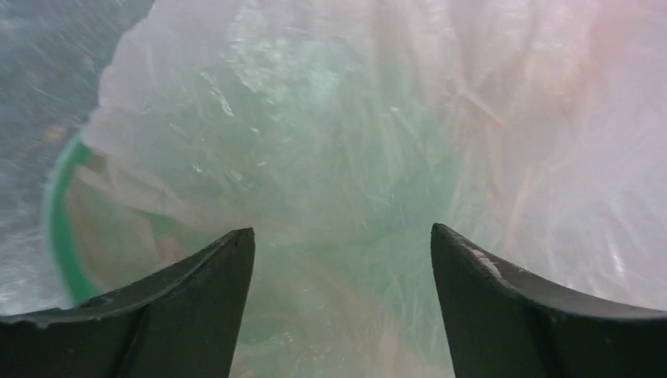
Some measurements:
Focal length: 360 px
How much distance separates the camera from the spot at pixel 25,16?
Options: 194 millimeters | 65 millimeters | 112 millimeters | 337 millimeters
337 millimeters
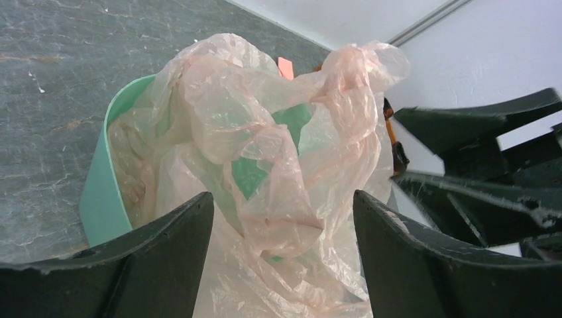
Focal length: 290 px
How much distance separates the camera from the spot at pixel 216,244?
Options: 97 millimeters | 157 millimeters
157 millimeters
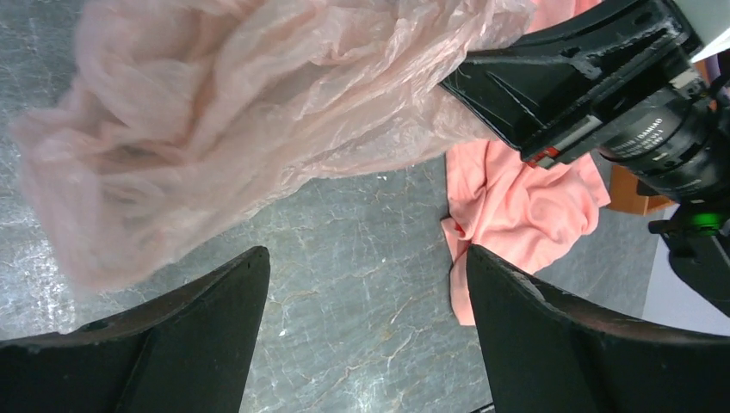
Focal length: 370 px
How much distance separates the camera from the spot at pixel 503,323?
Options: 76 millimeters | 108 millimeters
108 millimeters
